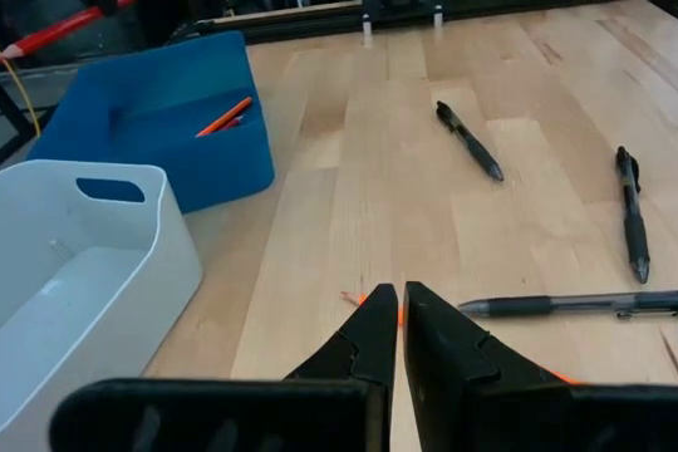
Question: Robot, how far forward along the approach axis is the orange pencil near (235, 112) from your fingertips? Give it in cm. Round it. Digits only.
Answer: 38

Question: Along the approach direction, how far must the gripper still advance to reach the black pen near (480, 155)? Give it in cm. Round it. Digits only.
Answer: 25

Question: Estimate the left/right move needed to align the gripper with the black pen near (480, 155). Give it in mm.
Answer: right by 88

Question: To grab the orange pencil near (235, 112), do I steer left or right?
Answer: left

